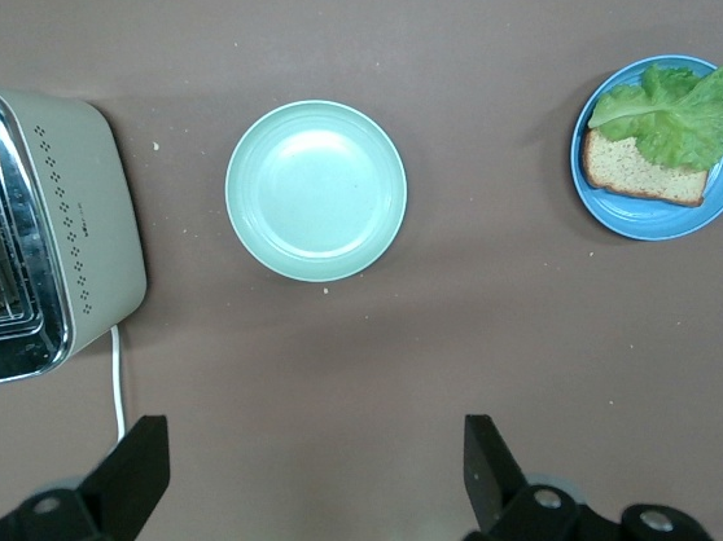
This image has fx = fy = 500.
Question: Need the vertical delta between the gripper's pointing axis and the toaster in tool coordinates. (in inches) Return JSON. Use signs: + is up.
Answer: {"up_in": 2.8}

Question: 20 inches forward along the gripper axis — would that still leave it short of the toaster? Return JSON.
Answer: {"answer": false}

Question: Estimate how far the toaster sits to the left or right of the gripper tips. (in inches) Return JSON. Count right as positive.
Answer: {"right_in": -9.6}

